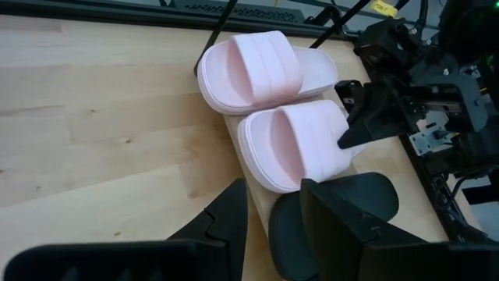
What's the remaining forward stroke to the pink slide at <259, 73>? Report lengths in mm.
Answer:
212
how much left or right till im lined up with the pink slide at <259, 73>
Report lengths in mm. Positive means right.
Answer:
-2
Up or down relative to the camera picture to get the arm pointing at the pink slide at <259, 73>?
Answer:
up
